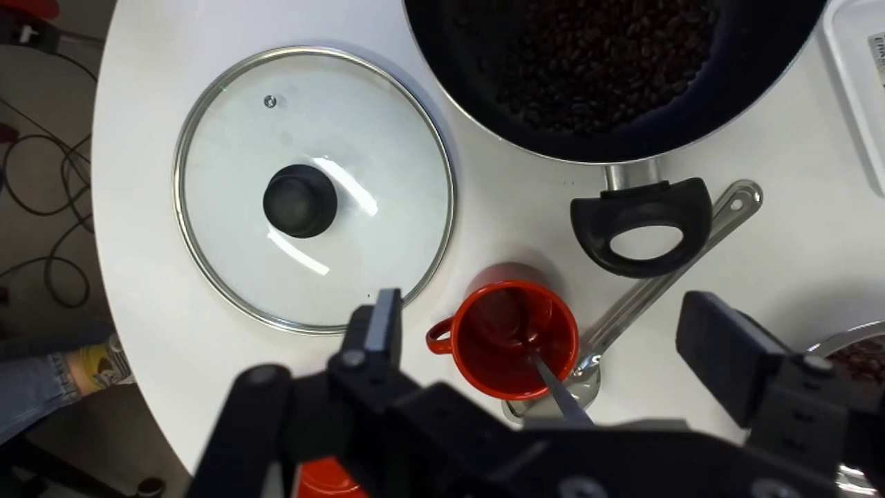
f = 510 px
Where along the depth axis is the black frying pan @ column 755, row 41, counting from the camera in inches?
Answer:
Around 13.7 inches.
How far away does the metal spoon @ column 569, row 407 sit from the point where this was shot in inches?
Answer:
Around 14.0 inches.
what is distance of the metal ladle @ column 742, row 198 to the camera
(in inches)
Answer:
Around 16.2 inches.
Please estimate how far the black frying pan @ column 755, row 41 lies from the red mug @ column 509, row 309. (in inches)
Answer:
Around 10.5 inches.
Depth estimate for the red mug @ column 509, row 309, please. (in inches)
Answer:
Around 17.5 inches.
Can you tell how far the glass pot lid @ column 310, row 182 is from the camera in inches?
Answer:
Around 15.9 inches.
